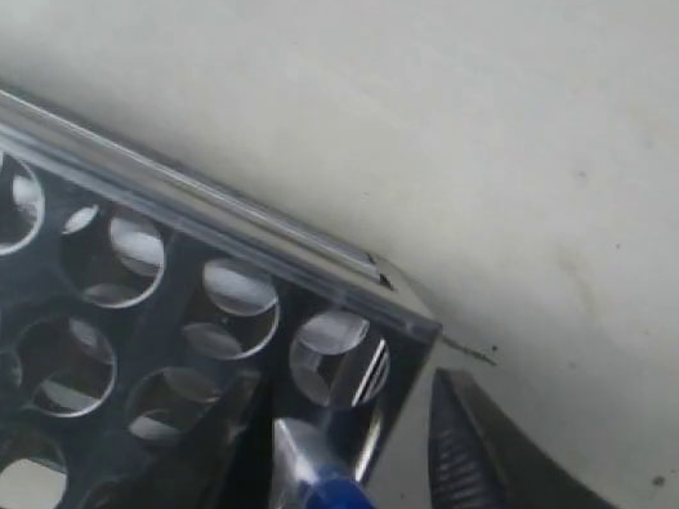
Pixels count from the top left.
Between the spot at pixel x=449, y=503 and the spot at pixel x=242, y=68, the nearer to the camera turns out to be the spot at pixel x=449, y=503.
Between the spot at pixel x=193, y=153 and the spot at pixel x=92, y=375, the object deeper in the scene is the spot at pixel x=193, y=153.
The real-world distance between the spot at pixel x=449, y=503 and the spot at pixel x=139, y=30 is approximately 18 cm.
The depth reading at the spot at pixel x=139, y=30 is 21 cm.
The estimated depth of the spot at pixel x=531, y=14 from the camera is 21 cm.
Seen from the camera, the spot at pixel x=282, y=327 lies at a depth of 13 cm.
